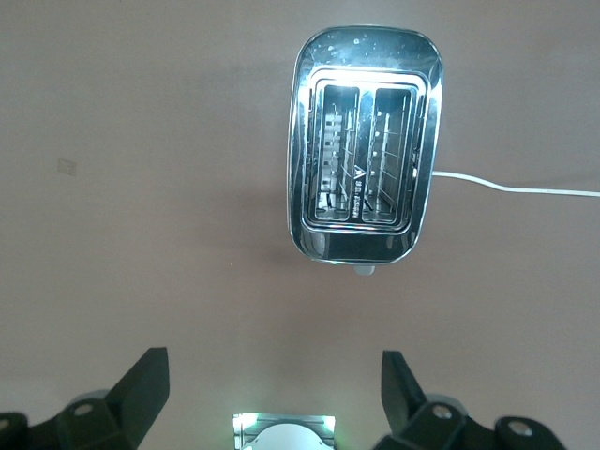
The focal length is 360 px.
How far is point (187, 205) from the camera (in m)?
0.588
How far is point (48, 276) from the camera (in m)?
0.628
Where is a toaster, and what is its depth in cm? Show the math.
Position in the image: (364, 183)
Opposite edges: (350, 263), (373, 26)
Size in the image = √((373 − 350)² + (263 − 26)²) = 238 px
True size ≈ 24.6 cm
Distance from the camera = focal length × true size ÷ size in the image = 360 × 24.6 ÷ 238 = 37.2 cm
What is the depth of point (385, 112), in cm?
43.9
